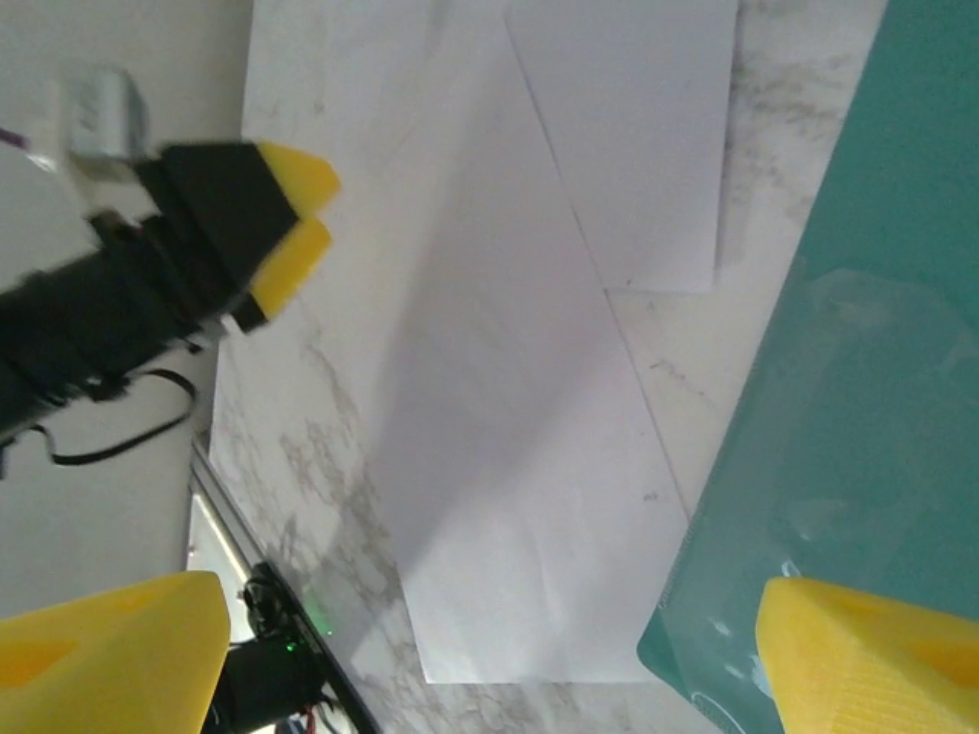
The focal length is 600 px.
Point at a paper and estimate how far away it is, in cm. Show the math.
Position in the image: (531, 513)
Edges: (406, 140), (583, 681)
Apparent span = sqrt((583 - 406)^2 + (681 - 140)^2) = 569 px
True span: about 29.5 cm
Distance = focal length * true span / apparent span = 600 * 29.5 / 569 = 31.1 cm
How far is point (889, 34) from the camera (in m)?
0.168
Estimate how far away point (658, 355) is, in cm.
22.9
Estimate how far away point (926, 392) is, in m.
0.166
